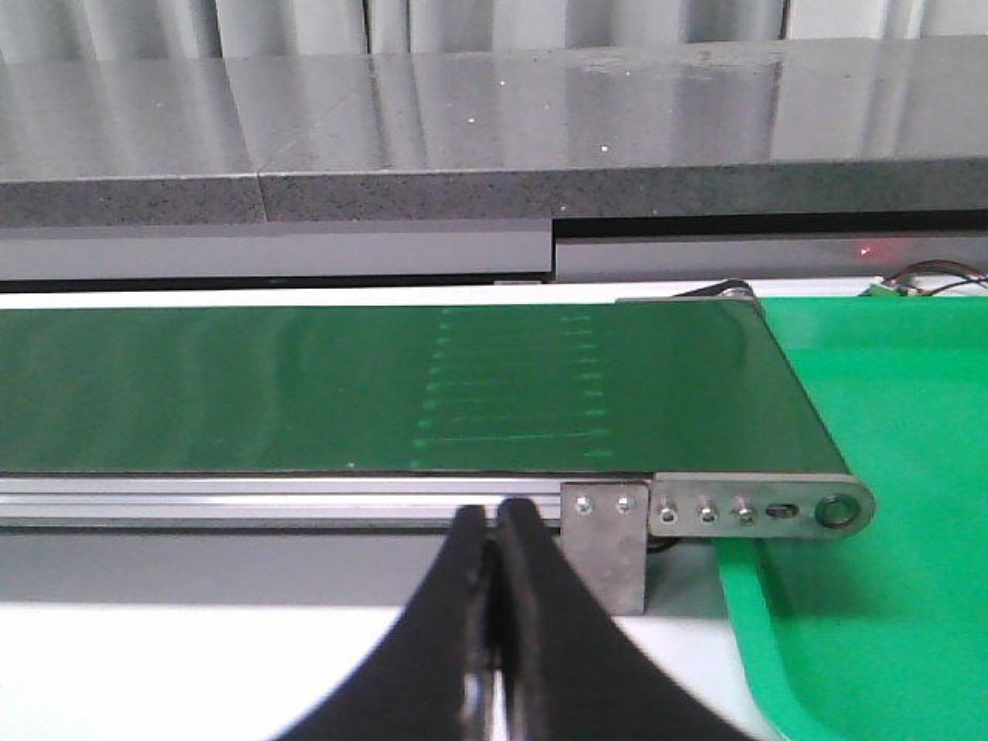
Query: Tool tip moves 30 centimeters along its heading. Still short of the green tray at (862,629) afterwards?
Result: No
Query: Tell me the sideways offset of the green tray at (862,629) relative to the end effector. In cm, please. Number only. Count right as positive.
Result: 14.3
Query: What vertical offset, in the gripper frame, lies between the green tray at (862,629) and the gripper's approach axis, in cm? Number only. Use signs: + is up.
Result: -13.8
